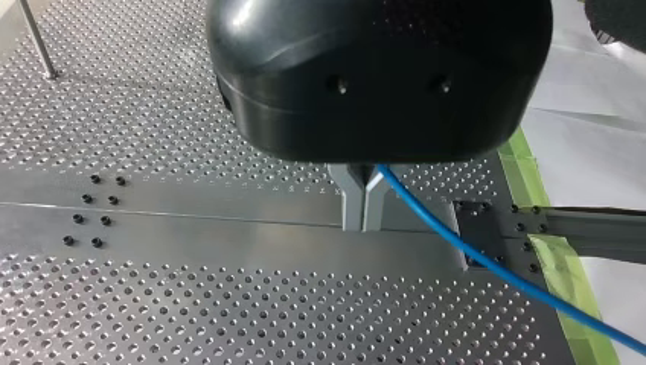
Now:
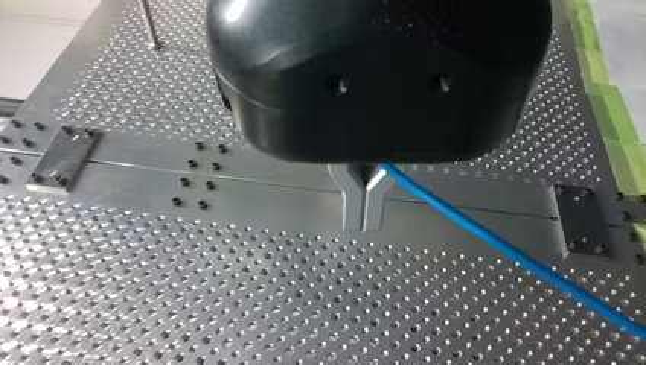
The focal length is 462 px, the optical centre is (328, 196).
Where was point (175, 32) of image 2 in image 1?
[74, 61]
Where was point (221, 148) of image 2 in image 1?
[120, 180]
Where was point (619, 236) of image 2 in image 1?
[514, 247]
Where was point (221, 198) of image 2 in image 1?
[120, 234]
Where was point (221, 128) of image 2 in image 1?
[121, 159]
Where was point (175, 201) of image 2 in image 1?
[67, 240]
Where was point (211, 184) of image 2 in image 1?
[107, 220]
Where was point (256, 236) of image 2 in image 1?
[156, 272]
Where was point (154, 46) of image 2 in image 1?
[49, 75]
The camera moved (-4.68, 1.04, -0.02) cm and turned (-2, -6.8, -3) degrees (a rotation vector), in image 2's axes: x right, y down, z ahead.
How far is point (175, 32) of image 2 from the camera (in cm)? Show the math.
In image 1: (74, 61)
Lens distortion: small
Corrected for the turn = (74, 61) rotated by (2, 6.8, 3) degrees = (146, 40)
Parallax in x = 146 - 175 = -29 px
Pixels from centre = 146 - 328 = -182 px
Depth = (focal length × move right - pixels from centre × move ahead) / parallax = (462 × (-4.68) - (-182) × (-0.02)) / (-29) = (-2162.16 - 3.64) / (-29) = -2165.8 / (-29) = 74.7 cm
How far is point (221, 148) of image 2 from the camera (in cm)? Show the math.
In image 1: (120, 180)
Lens distortion: small
Corrected for the turn = (120, 180) rotated by (2, 6.8, 3) degrees = (184, 156)
Parallax in x = 184 - 221 = -37 px
Pixels from centre = 184 - 328 = -144 px
Depth = (focal length × move right - pixels from centre × move ahead) / parallax = (462 × (-4.68) - (-144) × (-0.02)) / (-37) = (-2162.16 - 2.88) / (-37) = -2165.04 / (-37) = 58.5 cm
